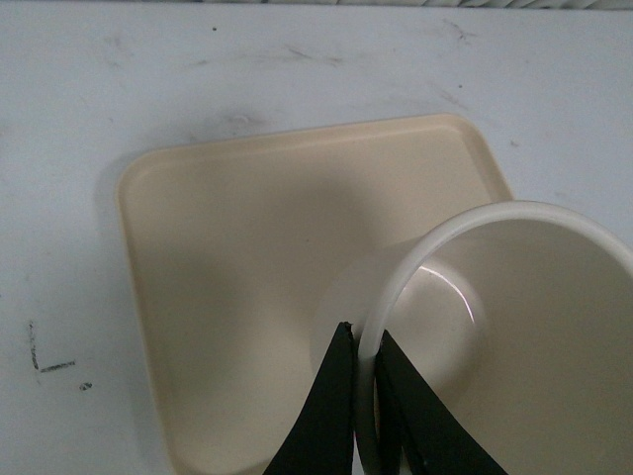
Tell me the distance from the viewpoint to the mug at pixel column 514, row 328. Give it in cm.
About 15.5 centimetres
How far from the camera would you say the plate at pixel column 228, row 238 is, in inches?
About 10.3 inches
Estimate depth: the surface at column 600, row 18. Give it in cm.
About 48.3 centimetres
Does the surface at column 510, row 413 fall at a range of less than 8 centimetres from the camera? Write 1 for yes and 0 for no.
0
